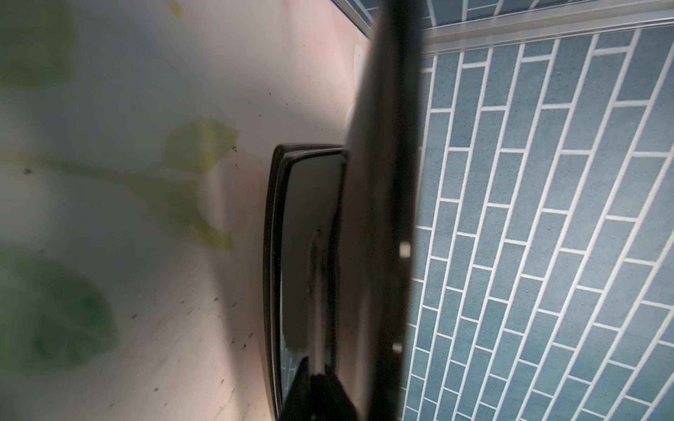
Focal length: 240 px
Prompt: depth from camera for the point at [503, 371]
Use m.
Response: Approx. 0.534 metres.

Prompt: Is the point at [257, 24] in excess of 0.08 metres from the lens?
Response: Yes.

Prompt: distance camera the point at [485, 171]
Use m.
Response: Approx. 0.434 metres.

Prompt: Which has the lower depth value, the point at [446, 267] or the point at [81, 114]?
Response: The point at [81, 114].

